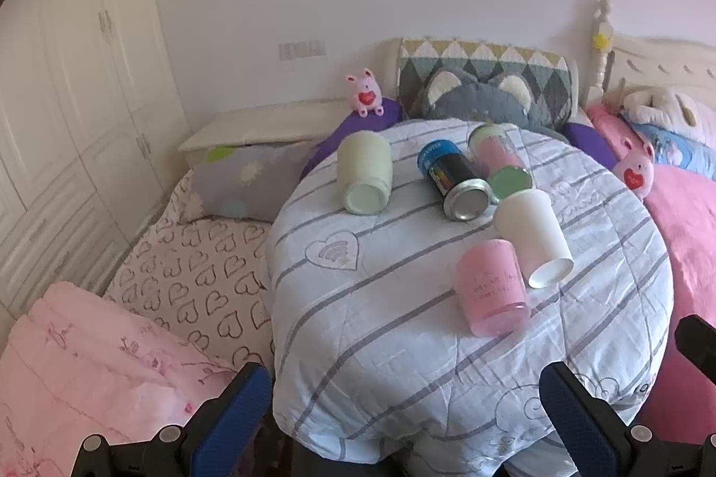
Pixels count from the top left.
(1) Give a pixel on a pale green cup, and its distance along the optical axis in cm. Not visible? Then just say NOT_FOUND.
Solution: (364, 172), 37.5 cm
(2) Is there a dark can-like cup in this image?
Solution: yes
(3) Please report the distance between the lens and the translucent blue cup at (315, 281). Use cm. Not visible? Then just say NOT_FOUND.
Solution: NOT_FOUND
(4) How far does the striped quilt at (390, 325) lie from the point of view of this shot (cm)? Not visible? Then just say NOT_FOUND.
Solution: Close to 29.7 cm.
